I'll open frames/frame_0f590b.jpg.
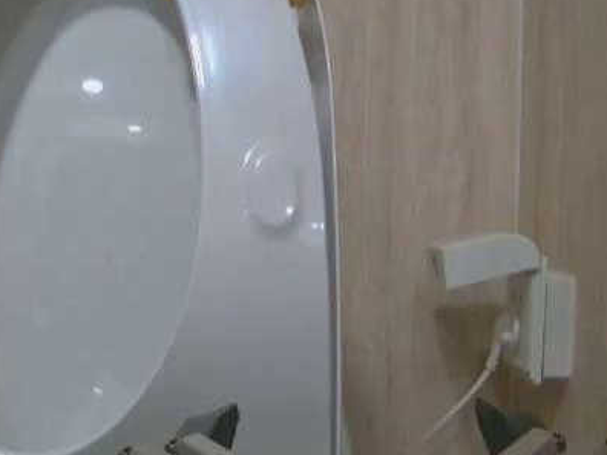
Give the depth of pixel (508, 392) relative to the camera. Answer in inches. Approximately 23.2 inches.
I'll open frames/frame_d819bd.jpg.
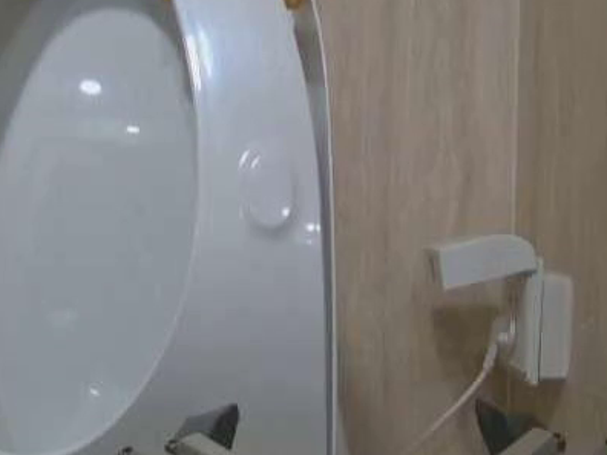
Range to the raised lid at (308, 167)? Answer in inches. Approximately 12.5 inches.
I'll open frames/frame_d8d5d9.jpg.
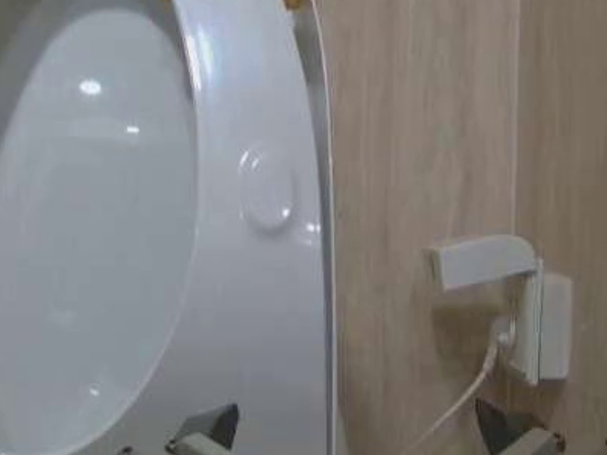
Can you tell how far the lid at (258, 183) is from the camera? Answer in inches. Approximately 12.4 inches.
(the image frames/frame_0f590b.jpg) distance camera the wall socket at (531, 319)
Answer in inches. Approximately 20.6 inches.
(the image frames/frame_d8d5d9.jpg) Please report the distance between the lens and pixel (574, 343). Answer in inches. Approximately 22.2 inches.
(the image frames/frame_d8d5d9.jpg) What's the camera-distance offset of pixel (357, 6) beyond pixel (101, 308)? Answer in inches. Approximately 11.3 inches.
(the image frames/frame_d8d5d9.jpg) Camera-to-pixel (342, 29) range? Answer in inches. Approximately 25.5 inches.
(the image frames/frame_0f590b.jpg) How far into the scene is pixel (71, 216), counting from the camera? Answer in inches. Approximately 14.9 inches.
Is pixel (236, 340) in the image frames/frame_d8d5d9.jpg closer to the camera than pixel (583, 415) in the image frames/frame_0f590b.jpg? Yep.
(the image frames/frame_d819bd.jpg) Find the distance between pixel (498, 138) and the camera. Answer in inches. Approximately 24.7 inches.
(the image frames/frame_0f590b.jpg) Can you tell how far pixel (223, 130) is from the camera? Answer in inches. Approximately 12.8 inches.
